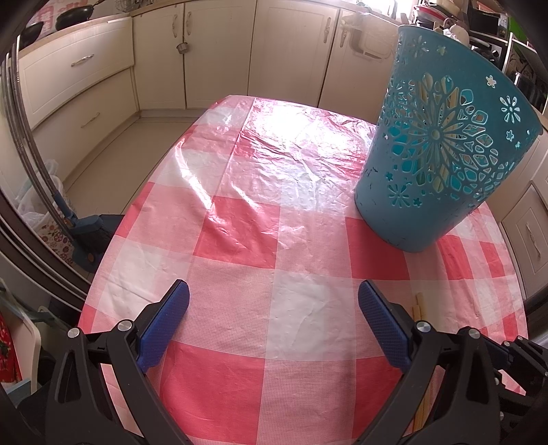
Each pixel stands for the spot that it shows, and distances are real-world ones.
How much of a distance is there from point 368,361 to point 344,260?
0.075 meters

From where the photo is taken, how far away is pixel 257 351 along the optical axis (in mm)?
101

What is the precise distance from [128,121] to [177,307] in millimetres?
1420

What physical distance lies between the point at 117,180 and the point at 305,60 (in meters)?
1.031

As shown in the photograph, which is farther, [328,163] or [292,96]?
[292,96]

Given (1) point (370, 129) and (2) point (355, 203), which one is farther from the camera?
(1) point (370, 129)

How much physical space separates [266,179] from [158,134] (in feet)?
3.638

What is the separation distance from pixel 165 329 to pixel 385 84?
1.174 m

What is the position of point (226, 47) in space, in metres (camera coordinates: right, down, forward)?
(-0.222, -0.854, 0.749)

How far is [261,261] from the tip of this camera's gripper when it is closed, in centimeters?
1.3

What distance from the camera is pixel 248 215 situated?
15.9 cm

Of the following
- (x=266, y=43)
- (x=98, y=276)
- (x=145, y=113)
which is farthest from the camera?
(x=145, y=113)

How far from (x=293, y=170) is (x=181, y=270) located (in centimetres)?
13.7

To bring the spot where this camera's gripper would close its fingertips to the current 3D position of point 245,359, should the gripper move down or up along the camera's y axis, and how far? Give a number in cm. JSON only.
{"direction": "down", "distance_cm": 4.0}

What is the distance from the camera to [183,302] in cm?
10.5

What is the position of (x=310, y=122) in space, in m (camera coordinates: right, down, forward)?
(0.055, -0.142, 0.273)

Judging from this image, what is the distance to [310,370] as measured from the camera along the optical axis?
0.097 meters

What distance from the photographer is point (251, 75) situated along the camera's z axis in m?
0.870

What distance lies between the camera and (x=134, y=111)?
1.007m

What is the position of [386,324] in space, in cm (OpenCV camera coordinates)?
(5.1, 4.6, 7.7)

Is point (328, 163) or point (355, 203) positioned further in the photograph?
point (328, 163)

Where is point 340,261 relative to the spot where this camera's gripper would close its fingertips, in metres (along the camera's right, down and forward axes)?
(0.049, -0.006, 0.015)

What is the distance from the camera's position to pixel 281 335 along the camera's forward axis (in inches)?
4.27

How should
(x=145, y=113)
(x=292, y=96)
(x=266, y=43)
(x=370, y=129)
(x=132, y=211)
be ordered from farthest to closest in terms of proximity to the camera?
(x=145, y=113) → (x=292, y=96) → (x=266, y=43) → (x=370, y=129) → (x=132, y=211)

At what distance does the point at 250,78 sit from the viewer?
34.93 inches

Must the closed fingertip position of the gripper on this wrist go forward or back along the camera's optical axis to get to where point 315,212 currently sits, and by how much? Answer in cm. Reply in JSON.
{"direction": "forward", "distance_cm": 4.0}

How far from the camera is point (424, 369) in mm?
42
